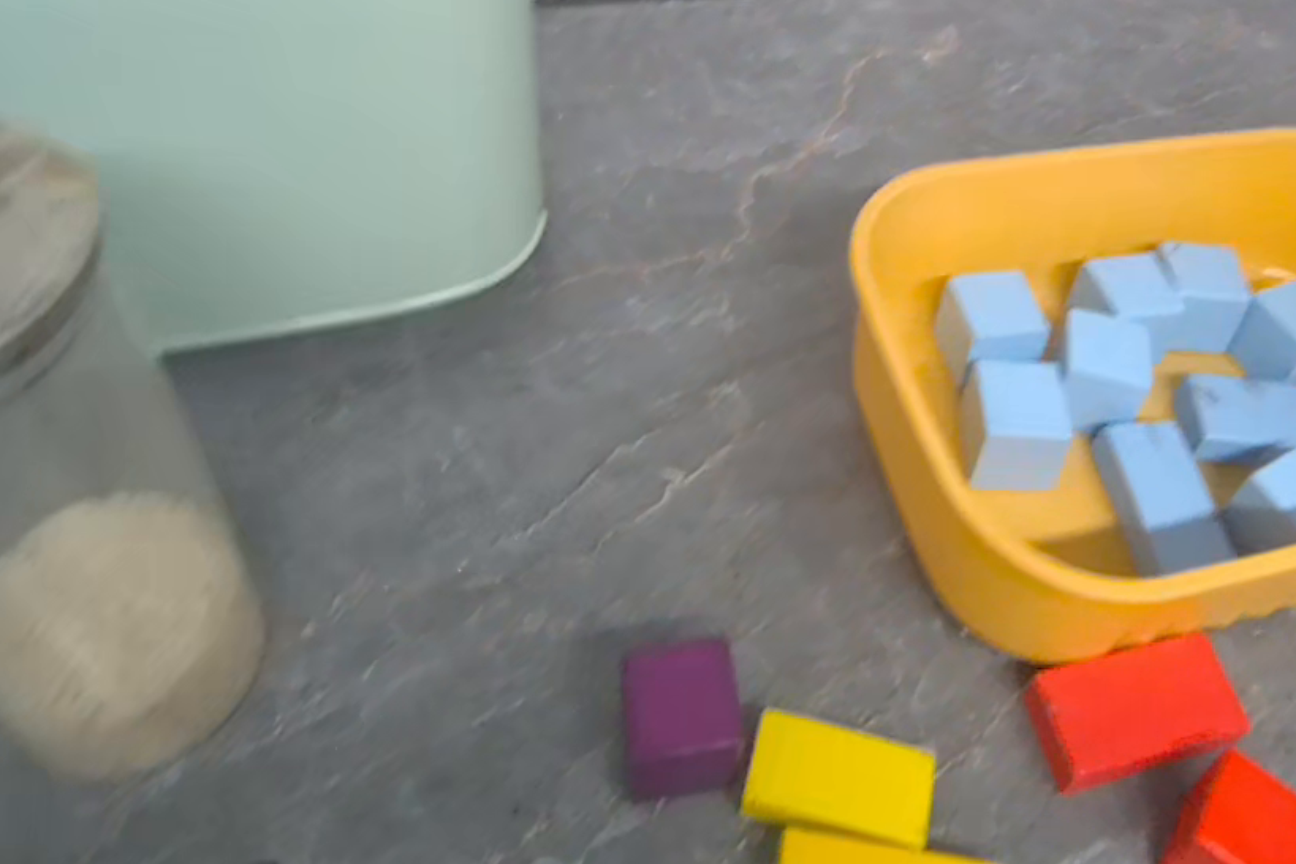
**Which side of the red cube located at (1244, 845), left or right from the camera's view, is nearer to the purple cube located at (674, 681) for a hand to reach in?**
left

**If this photo were rotated 180 degrees, would the purple cube located at (674, 681) end up to the left or right of the red cube located at (1244, 845)?**
right

